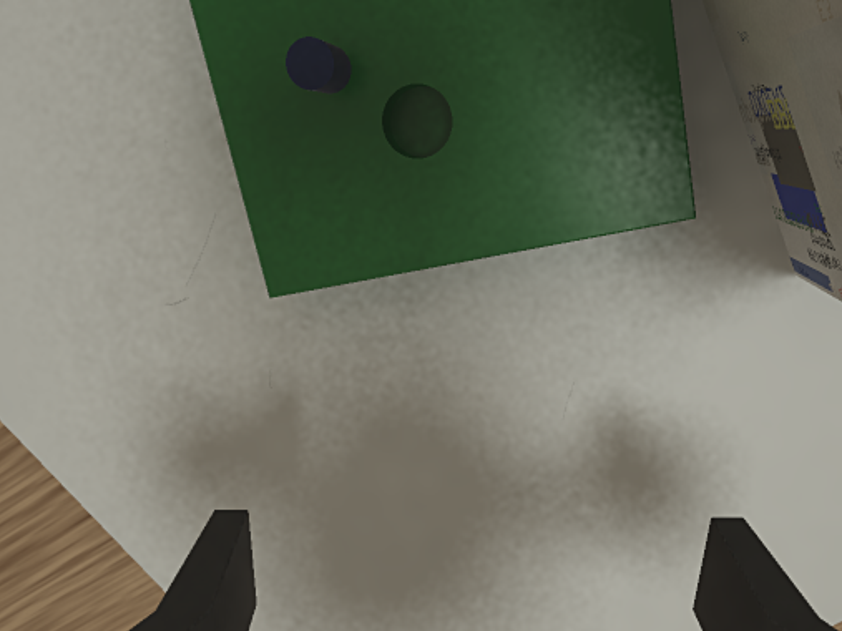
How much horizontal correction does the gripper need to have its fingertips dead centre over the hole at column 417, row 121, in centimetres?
around 7.7 cm
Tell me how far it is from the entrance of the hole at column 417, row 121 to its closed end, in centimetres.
around 0.9 cm
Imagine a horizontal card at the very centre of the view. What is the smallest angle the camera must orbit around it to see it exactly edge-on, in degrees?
around 74 deg
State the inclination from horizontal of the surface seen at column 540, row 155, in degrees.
around 0 deg
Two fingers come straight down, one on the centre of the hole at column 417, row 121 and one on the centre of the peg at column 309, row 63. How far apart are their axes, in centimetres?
around 2.2 cm
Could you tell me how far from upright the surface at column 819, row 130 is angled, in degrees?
around 0 deg
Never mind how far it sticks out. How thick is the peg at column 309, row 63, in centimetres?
around 1.0 cm
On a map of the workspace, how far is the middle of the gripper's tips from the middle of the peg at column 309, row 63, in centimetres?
around 9.4 cm
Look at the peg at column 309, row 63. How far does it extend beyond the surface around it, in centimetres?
around 1.4 cm
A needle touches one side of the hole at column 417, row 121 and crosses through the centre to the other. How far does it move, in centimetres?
around 1.6 cm
